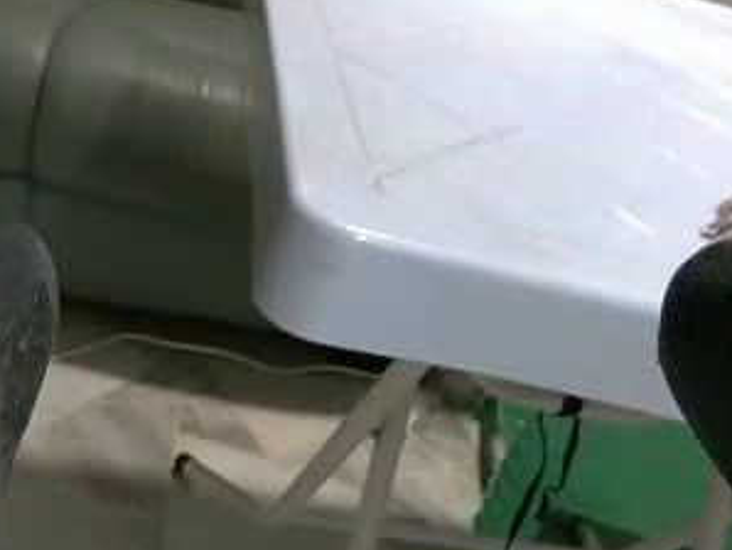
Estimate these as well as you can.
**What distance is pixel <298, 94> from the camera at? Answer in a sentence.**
The distance from the camera to pixel <298, 94> is 17.4 inches.

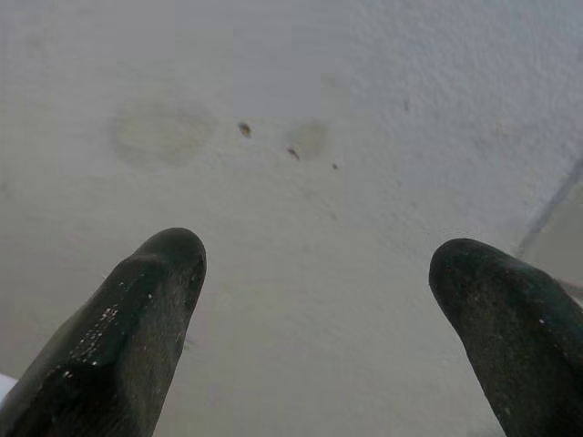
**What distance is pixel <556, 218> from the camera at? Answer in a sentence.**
The distance from the camera to pixel <556, 218> is 8.4 inches.

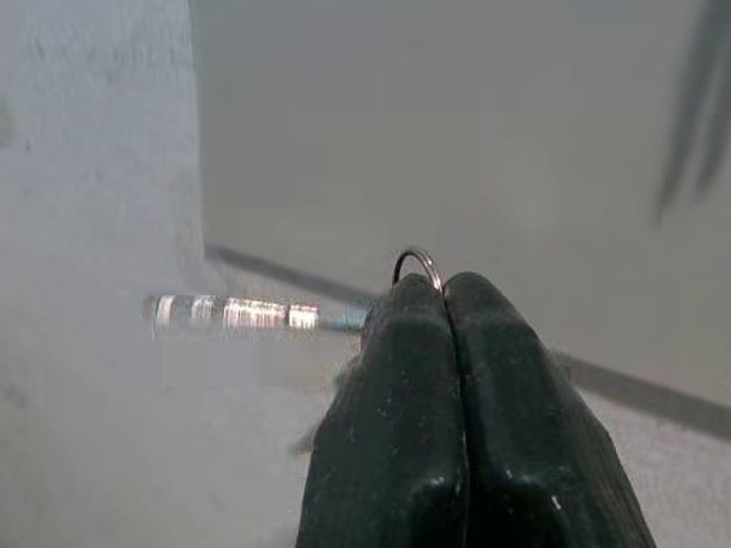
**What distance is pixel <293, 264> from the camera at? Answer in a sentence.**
The distance from the camera to pixel <293, 264> is 8.3 inches.

